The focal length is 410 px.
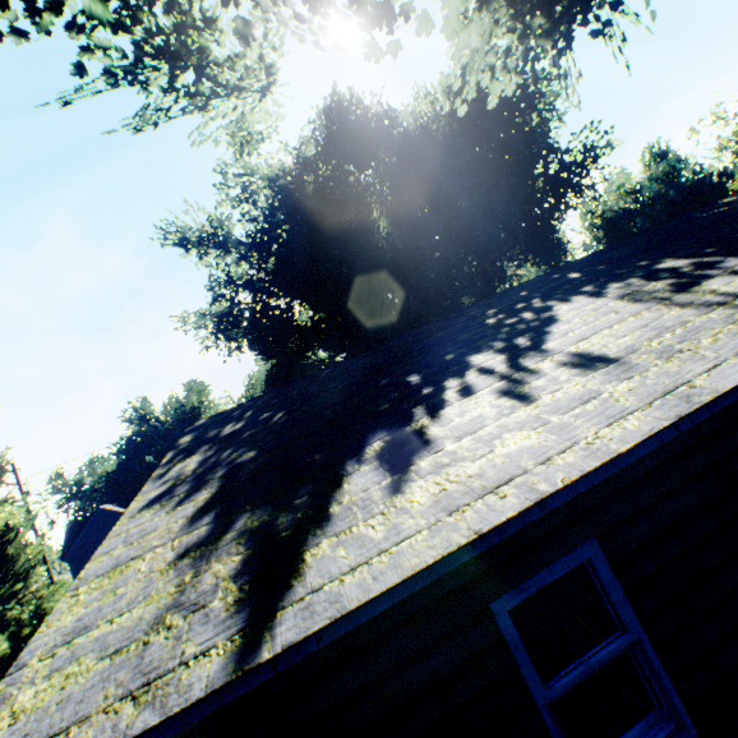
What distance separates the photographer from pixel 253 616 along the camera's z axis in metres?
1.95

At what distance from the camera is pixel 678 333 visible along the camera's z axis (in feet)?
10.4

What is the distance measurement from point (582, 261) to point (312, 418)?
25.3 feet

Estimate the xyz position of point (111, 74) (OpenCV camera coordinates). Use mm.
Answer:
(-5078, -5815, 8313)

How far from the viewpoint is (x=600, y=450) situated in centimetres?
211

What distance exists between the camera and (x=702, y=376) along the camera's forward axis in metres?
2.42

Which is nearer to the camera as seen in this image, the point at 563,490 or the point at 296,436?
the point at 563,490

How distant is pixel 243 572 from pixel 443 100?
22614mm

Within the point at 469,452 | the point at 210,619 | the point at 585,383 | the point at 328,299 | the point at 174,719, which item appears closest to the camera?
the point at 174,719

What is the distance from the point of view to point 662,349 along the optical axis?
3.02 m

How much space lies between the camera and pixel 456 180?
2040 centimetres

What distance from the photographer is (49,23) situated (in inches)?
297

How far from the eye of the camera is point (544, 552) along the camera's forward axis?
3.20 metres

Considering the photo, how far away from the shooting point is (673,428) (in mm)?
2223

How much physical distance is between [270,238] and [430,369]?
68.9 ft

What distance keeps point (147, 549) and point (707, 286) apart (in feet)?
18.5

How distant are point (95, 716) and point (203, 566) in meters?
0.88

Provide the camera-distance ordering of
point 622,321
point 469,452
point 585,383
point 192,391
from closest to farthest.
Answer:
point 469,452 → point 585,383 → point 622,321 → point 192,391

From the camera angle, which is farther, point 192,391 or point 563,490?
point 192,391

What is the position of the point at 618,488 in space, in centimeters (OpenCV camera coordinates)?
(212, 102, 339)

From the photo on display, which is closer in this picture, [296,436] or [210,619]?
[210,619]

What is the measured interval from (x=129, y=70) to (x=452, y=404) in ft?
31.5

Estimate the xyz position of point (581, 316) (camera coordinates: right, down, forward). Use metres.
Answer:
(2.54, -0.63, 4.79)
